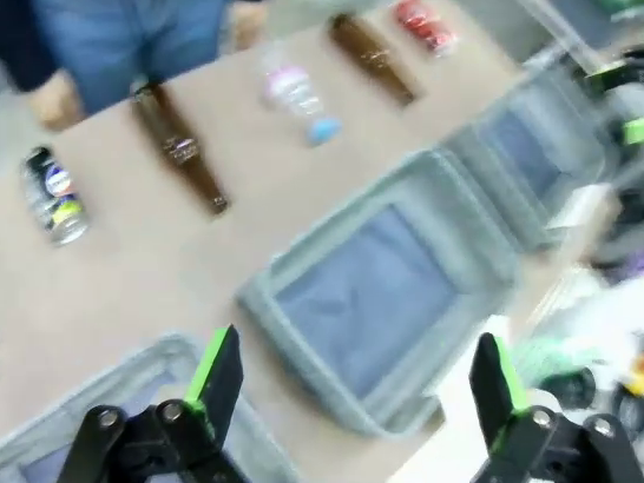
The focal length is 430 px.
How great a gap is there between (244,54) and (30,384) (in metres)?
0.54

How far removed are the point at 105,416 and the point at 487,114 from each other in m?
0.73

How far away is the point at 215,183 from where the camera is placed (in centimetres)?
48.6

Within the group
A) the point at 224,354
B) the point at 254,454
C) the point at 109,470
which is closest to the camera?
the point at 109,470

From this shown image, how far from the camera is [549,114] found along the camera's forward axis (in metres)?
0.70

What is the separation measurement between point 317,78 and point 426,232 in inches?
11.49

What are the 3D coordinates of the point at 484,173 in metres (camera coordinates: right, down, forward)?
(0.228, -0.095, 0.568)

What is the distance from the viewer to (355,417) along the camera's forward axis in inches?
15.27

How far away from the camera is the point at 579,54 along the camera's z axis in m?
1.38

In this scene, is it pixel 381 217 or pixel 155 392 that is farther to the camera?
pixel 381 217

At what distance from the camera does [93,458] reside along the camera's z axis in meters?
0.08

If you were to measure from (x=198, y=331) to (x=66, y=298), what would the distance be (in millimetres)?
159

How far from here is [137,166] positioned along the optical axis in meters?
0.50

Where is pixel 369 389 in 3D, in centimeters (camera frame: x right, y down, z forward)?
(5.6, 17.3, 47.9)

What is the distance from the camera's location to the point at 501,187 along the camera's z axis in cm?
55.9

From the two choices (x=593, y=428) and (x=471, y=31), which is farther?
(x=471, y=31)

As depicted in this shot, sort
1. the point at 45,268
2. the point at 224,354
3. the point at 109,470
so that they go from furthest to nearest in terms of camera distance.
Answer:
1. the point at 45,268
2. the point at 224,354
3. the point at 109,470

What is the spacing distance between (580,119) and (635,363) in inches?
21.23

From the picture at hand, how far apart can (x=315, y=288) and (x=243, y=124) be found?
246mm

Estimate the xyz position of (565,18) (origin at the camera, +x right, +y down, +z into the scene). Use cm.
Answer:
(100.2, -92.3, 139.3)

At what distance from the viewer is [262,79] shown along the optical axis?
60.6 cm

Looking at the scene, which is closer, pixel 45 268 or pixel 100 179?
pixel 45 268

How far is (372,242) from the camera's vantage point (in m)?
0.55
